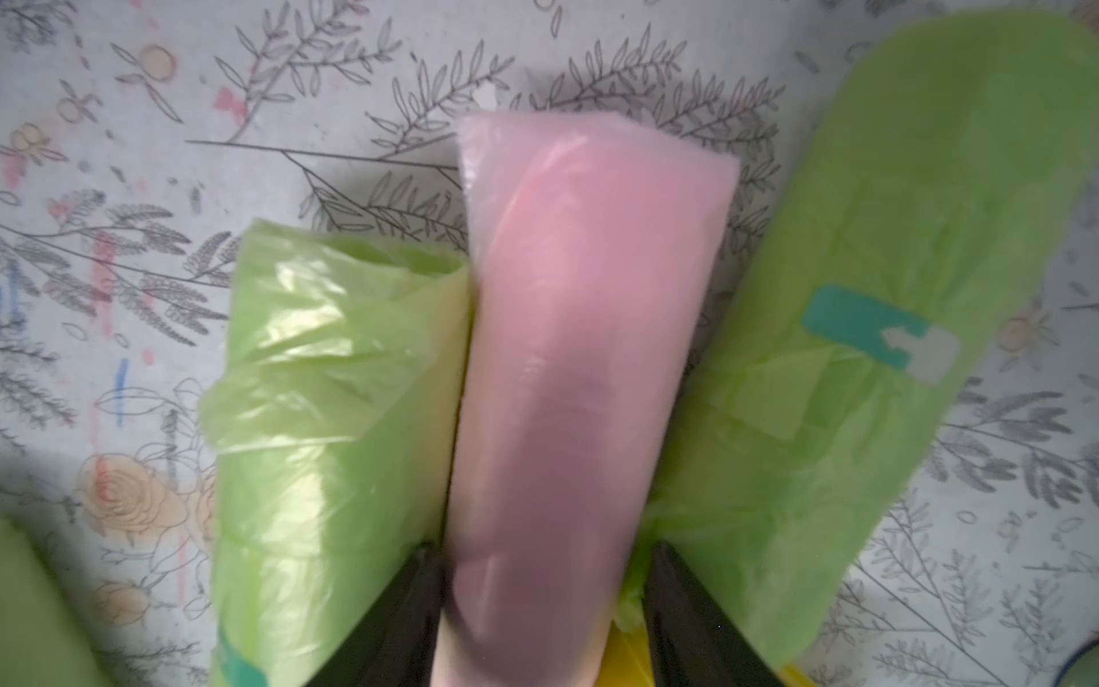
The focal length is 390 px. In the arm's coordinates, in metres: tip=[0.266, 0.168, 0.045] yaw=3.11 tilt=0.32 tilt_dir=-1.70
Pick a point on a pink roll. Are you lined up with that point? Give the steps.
Pink roll: at (589, 309)
Going straight down, the gripper lands at: (546, 563)
Gap right in the picture ≈ 0.008 m
Gap up in the picture ≈ 0.059 m
Picture right, in the arm's axes = (cos(yaw), sin(yaw)) = (cos(3.11), sin(3.11)) = (-1.000, 0.032)
Picture up, in the arm's axes = (-sin(yaw), cos(yaw)) = (-0.032, -1.000)
Move = gap right * picture right + gap up * picture up = 0.008 * (-1.000, 0.032) + 0.059 * (-0.032, -1.000) = (-0.010, -0.059) m
New position = tip + move = (0.266, 0.168) + (-0.010, -0.059) = (0.256, 0.109) m
Distance to move = sqrt((-0.010)^2 + (-0.059)^2) = 0.060 m
Lined up (within 0.02 m)? 0.060 >= 0.02, so no
